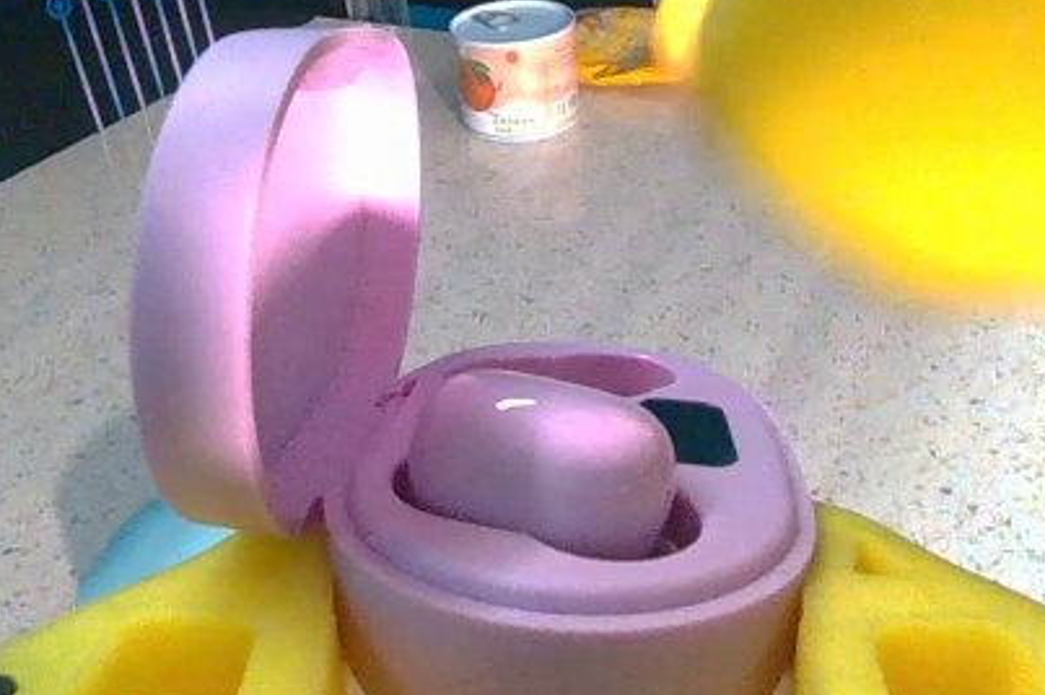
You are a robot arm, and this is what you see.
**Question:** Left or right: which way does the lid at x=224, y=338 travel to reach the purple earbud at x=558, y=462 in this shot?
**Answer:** Right

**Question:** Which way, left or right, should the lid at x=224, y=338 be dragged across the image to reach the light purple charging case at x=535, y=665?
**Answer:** Right

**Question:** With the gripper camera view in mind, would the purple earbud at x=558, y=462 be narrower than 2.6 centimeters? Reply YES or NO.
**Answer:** YES

